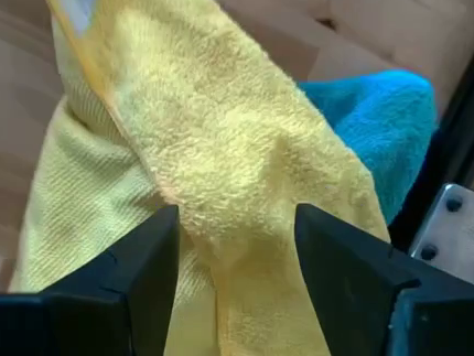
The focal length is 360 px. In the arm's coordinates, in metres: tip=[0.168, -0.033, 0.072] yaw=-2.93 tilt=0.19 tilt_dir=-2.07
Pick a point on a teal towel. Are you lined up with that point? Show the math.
Teal towel: pixel (376, 107)
Spot straight below the gripper: (227, 190)
Error right in the image ≈ 0.081 m
Error up in the image ≈ 0.029 m
Image right, in the arm's axes = (cos(yaw), sin(yaw)) = (cos(-2.93), sin(-2.93)) = (-0.978, -0.210)
Image up, in the arm's axes = (-sin(yaw), cos(yaw)) = (0.210, -0.978)
Move = error right × image right + error up × image up = 0.081 × (-0.978, -0.210) + 0.029 × (0.210, -0.978) = (-0.073, -0.045) m
Target = tip + move = (0.168, -0.033) + (-0.073, -0.045) = (0.095, -0.078) m
Length of the move = √((-0.073)² + (-0.045)²) = 0.086 m
Lined up (within 0.02 m)? 0.086 ≥ 0.02, so no
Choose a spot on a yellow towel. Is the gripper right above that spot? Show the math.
Yellow towel: pixel (227, 150)
Spot straight below the gripper: (227, 190)
Error right in the image ≈ 0.002 m
Error up in the image ≈ 0.014 m
Image right, in the arm's axes = (cos(yaw), sin(yaw)) = (cos(-2.93), sin(-2.93)) = (-0.978, -0.210)
Image up, in the arm's axes = (-sin(yaw), cos(yaw)) = (0.210, -0.978)
Move = error right × image right + error up × image up = 0.002 × (-0.978, -0.210) + 0.014 × (0.210, -0.978) = (0.001, -0.014) m
Target = tip + move = (0.168, -0.033) + (0.001, -0.014) = (0.169, -0.047) m
Length of the move = √(0.001² + (-0.014)²) = 0.014 m
Lined up (within 0.02 m)? 0.014 < 0.02, so yes
